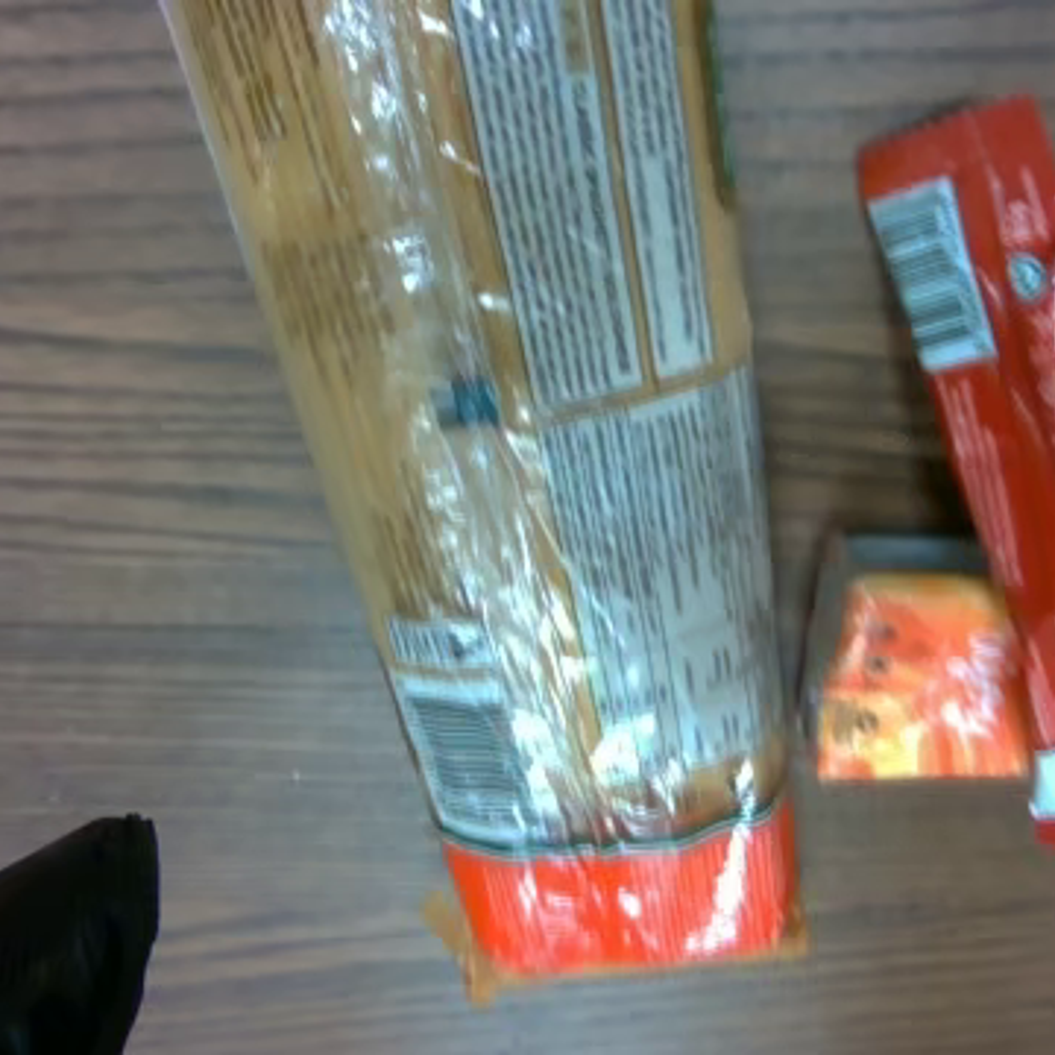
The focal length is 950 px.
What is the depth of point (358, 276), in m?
0.148
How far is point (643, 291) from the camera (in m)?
0.152
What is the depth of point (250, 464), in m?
0.196
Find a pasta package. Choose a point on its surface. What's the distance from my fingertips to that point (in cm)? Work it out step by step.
Where the fingertips would meet: pixel (619, 873), depth ≈ 9.5 cm
Pasta package: pixel (476, 180), depth ≈ 13.9 cm
Ahead = object depth − fingertip depth = 13.9 − 9.5 = 4.4 cm
Right of the fingertips ≈ -2.1 cm
Down from the fingertips ≈ -8.5 cm
Total distance = √(ahead² + right² + down²) = √(4.4² + (-2.1)² + (-8.5)²) = 9.8 cm
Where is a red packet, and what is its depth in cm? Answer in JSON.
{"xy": [959, 180], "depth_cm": 16.2}
